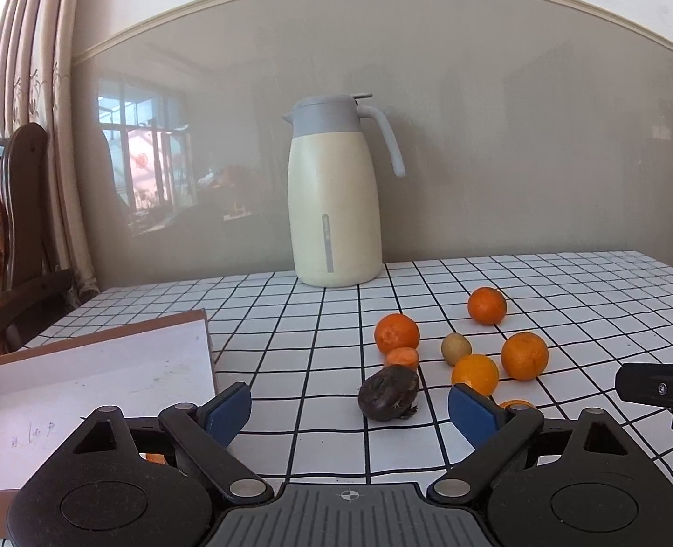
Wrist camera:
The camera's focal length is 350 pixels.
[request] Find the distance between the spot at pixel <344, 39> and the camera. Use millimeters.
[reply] Its depth is about 513 mm.
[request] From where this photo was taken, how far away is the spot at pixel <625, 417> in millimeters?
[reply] Roughly 166 mm from the viewpoint.
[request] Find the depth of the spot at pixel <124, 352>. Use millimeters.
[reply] Estimated at 294 mm.
